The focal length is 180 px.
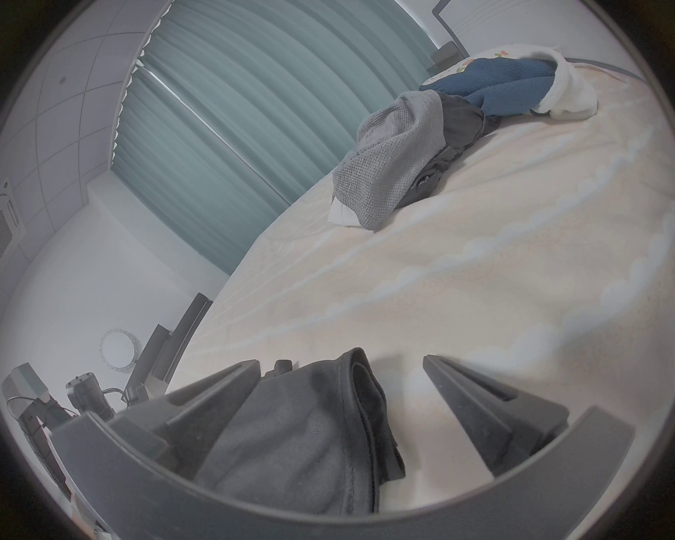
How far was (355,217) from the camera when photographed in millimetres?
230

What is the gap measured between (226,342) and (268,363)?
239mm

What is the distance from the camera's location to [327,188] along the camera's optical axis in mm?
671

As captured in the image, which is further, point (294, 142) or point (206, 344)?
point (294, 142)

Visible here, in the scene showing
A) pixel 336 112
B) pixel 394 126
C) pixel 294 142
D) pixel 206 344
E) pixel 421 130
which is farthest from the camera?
pixel 294 142

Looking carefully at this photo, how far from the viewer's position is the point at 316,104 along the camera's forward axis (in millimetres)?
1029

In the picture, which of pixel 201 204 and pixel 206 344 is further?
pixel 201 204

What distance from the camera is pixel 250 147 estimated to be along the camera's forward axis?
4.183 ft

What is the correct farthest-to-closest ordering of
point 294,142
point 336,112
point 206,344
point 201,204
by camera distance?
point 201,204 > point 294,142 > point 336,112 > point 206,344

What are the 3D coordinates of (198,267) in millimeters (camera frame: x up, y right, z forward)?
(43, -1918, 2158)

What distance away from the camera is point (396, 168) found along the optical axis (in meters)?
0.172

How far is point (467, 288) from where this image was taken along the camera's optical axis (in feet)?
0.332

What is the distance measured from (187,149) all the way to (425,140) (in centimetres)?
215.6

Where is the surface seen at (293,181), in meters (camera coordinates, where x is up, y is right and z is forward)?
(0.771, -0.379, 1.479)

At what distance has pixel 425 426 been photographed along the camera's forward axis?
0.229ft

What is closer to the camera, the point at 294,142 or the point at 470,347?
the point at 470,347

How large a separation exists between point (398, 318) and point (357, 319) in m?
0.039

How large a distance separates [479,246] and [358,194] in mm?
139

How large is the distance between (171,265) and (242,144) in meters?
1.791

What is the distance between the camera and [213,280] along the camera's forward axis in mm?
2272

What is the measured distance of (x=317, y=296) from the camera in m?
0.216

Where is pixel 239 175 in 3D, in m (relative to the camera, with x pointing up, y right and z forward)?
(0.878, -0.904, 1.457)

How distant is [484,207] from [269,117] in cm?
162.9
